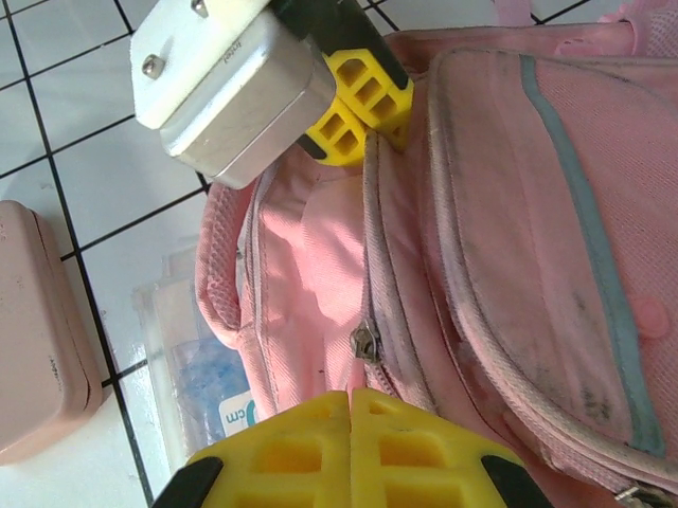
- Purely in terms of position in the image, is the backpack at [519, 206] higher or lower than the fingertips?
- Higher.
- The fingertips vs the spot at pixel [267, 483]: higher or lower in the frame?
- Higher.
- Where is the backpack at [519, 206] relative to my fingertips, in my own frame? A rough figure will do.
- Right 7 centimetres, up 2 centimetres, forward 8 centimetres.
